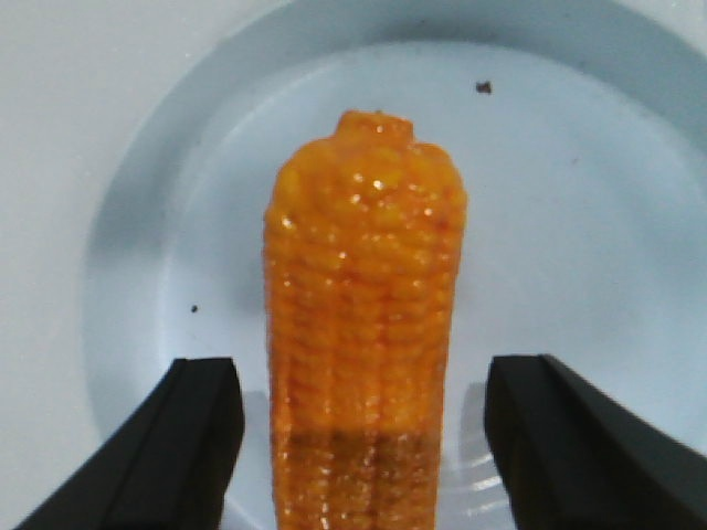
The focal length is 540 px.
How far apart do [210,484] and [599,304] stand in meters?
0.104

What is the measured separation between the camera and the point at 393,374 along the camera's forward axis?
0.109 meters

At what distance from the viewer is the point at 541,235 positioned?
0.141m

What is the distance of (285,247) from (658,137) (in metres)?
0.096

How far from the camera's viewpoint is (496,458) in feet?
0.348

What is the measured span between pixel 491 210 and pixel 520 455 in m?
0.068

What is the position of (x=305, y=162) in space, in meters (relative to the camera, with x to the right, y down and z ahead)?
(-0.009, -0.018, 0.108)

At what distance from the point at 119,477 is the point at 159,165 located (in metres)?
0.097

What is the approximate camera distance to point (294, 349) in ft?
0.365

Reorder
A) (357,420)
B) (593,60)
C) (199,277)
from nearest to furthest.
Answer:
(357,420)
(593,60)
(199,277)

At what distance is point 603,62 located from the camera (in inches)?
5.22

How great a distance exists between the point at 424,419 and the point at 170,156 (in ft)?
0.323

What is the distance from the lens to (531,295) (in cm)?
14.4

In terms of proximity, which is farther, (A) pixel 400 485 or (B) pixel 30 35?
(B) pixel 30 35

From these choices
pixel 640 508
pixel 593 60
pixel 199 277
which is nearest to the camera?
pixel 640 508

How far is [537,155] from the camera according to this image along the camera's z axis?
13.8 cm

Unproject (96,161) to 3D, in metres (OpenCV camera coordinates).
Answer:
(-0.072, -0.026, 0.156)

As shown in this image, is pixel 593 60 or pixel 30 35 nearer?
pixel 593 60

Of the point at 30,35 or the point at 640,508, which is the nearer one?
the point at 640,508

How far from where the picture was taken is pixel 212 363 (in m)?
0.108

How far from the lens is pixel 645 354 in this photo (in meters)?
0.142

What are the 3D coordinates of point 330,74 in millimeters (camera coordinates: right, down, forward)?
(-5, -46, 142)
